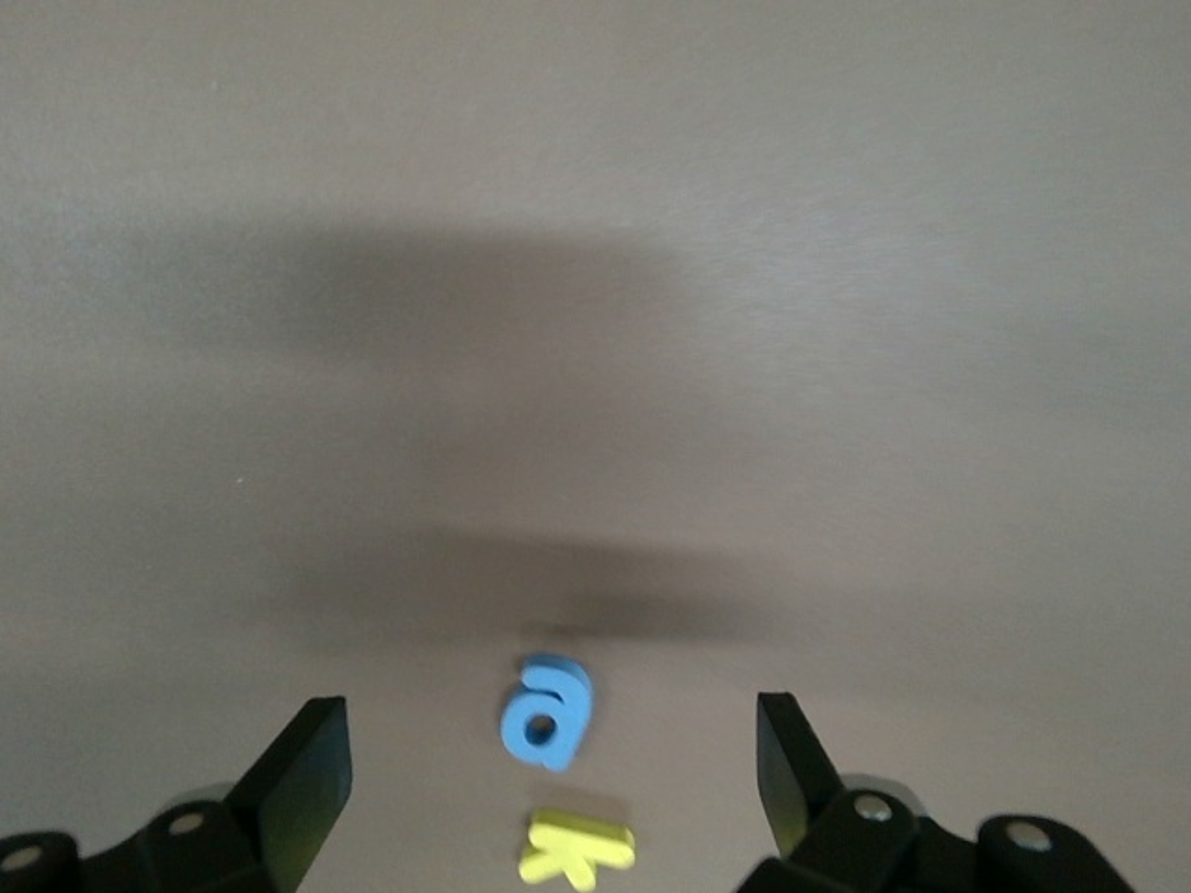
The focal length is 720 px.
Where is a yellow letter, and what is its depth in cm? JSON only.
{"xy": [579, 849], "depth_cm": 22.3}
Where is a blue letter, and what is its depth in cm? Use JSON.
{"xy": [546, 709], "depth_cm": 21.3}
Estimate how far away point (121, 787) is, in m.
0.228
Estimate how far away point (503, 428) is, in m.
0.200
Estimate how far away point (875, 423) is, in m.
0.198
